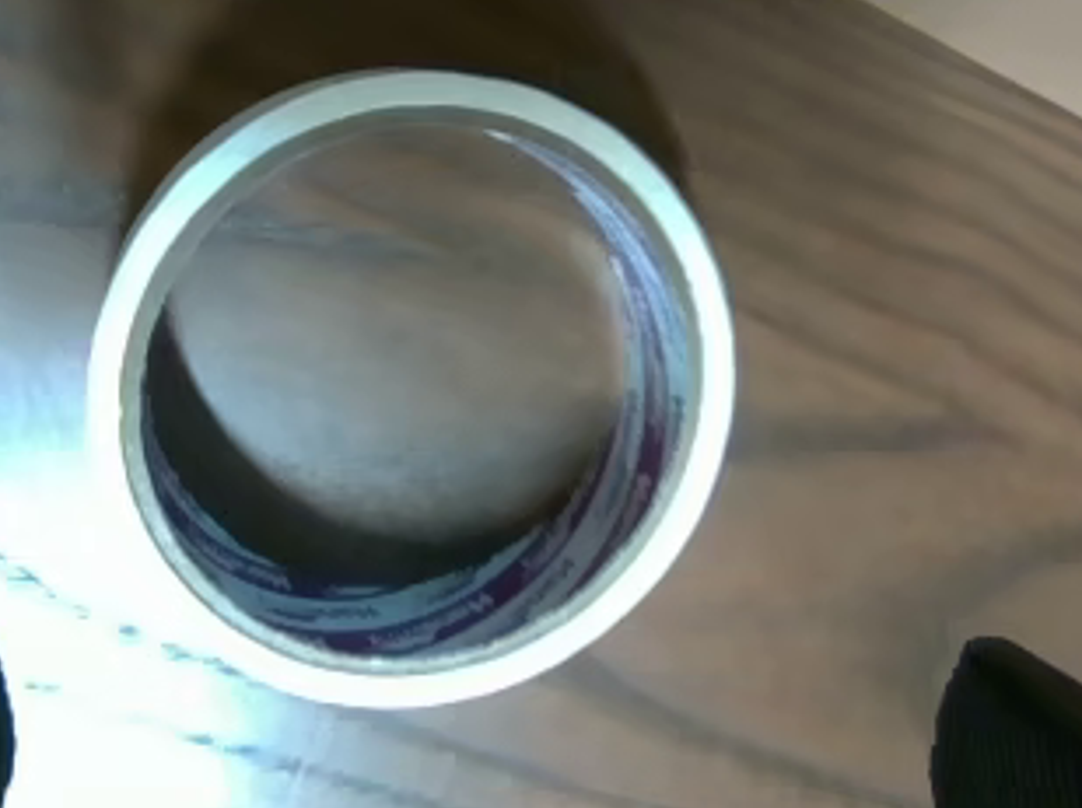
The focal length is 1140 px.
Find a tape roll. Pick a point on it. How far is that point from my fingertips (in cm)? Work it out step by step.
Where the fingertips would meet: at (452, 700), depth ≈ 9.5 cm
Tape roll: at (435, 641), depth ≈ 16.9 cm
Ahead = object depth - fingertip depth = 16.9 - 9.5 = 7.4 cm
Right of the fingertips ≈ -0.3 cm
Down from the fingertips ≈ 1.7 cm
Straight-line distance = √(ahead² + right² + down²) = √(7.4² + (-0.3)² + 1.7²) = 7.6 cm
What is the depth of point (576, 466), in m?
0.189
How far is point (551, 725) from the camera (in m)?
0.199
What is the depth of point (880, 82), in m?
0.186
